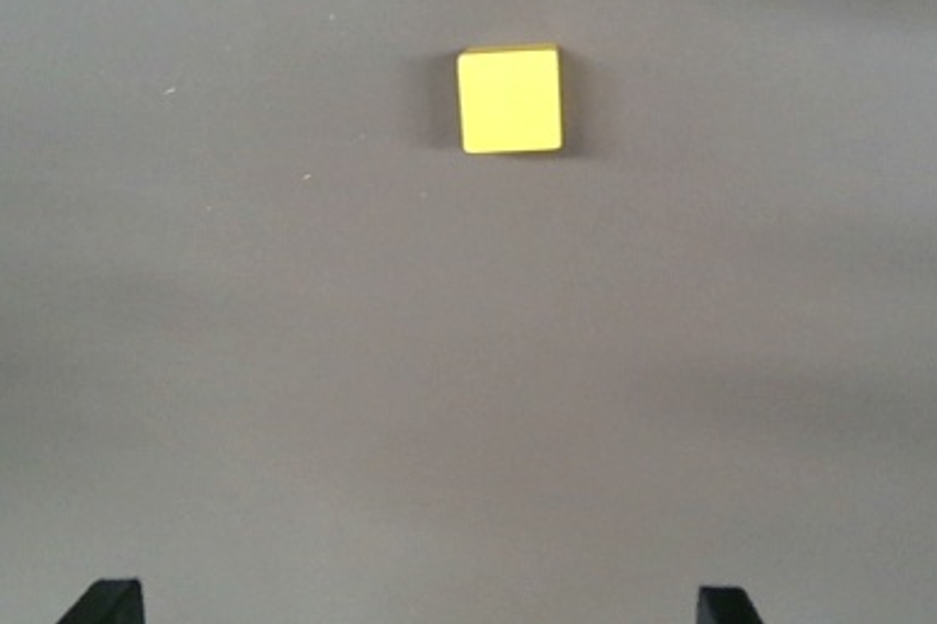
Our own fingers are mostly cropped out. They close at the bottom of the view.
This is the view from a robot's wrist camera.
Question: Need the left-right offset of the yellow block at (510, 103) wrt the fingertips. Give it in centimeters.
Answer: With respect to the gripper tips, the lateral displacement of the yellow block at (510, 103) is 2.3 centimeters to the right.

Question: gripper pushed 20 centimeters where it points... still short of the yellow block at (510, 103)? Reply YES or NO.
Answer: YES.

